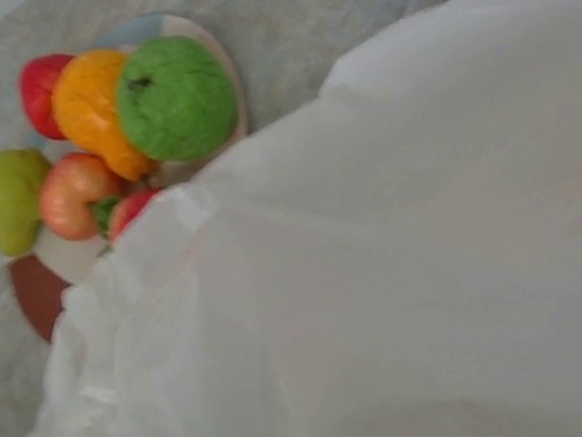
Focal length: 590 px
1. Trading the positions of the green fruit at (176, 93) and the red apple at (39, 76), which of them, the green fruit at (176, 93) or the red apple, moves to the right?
The red apple.
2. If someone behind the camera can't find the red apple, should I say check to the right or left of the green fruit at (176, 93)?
Left.
